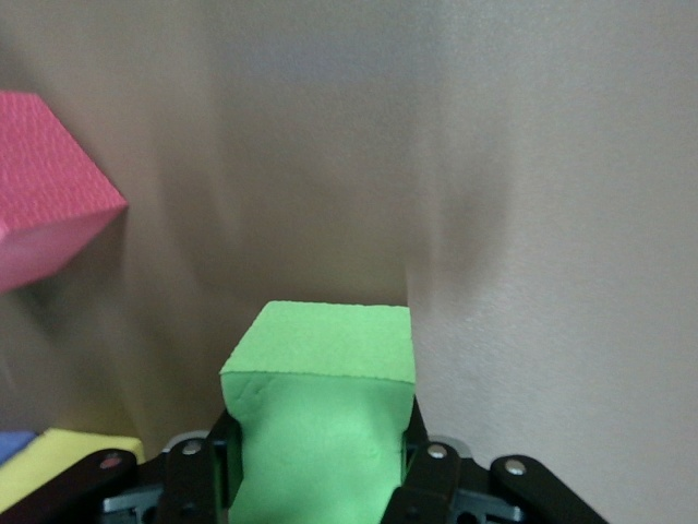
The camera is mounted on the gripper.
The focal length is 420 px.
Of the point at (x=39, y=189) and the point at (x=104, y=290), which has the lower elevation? point at (x=104, y=290)
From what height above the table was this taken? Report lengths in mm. 174
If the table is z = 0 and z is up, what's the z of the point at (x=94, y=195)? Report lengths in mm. 15
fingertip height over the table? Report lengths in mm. 38
